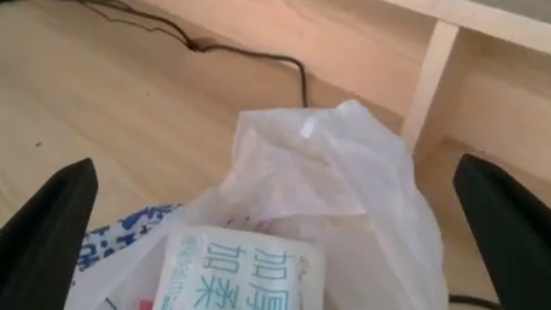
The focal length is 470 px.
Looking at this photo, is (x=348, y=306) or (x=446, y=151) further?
(x=446, y=151)

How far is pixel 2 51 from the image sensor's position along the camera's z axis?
0.602 metres

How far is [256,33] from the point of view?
0.639 m

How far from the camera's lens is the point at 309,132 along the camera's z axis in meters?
0.309

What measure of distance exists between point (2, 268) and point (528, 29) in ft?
1.076

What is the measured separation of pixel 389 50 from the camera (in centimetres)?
53.0

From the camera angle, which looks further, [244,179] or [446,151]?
[446,151]

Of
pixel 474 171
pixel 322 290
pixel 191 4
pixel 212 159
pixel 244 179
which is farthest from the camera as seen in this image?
pixel 191 4

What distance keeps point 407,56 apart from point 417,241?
300 millimetres

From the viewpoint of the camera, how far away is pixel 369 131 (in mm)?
301

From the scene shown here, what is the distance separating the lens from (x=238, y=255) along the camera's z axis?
283 millimetres

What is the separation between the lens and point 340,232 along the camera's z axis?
33.0 centimetres

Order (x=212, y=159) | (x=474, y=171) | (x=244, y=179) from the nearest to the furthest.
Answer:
1. (x=474, y=171)
2. (x=244, y=179)
3. (x=212, y=159)

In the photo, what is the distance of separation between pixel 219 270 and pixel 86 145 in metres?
0.262

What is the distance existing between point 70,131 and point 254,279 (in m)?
0.310

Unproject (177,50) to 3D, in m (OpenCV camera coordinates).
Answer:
(-0.136, -0.144, 0.650)

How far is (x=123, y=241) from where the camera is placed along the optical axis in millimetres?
318

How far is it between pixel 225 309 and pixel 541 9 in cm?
28.1

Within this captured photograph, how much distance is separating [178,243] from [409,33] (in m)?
0.350

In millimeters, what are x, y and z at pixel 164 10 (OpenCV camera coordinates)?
(-175, -226, 740)

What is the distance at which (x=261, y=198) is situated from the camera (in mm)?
359

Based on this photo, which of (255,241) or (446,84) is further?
(446,84)

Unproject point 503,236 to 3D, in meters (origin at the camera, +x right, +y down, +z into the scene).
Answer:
(0.049, 0.018, 0.103)
